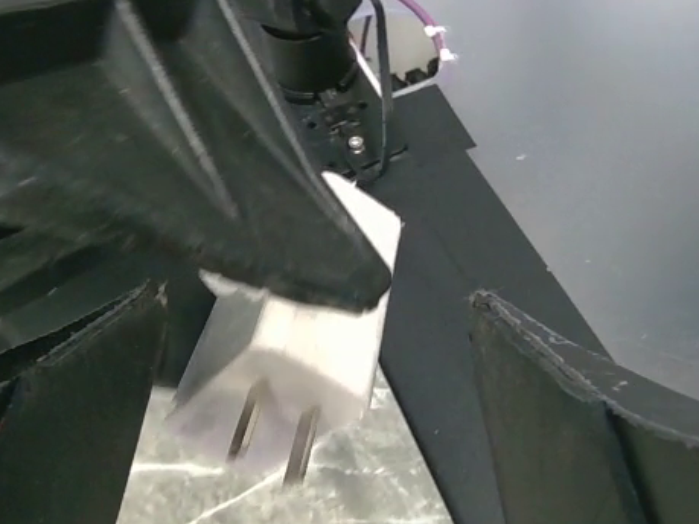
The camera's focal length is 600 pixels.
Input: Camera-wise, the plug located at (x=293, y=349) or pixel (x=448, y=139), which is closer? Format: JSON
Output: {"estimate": "plug located at (x=293, y=349)"}
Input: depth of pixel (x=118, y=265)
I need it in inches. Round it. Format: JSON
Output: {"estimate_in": 7}
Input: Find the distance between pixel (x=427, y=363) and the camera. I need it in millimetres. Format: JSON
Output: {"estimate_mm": 346}
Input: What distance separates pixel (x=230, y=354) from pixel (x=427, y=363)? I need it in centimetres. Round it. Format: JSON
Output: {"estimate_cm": 23}
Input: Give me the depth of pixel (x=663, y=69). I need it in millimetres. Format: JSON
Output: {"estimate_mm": 432}
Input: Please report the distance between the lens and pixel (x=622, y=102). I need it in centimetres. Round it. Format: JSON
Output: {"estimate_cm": 42}
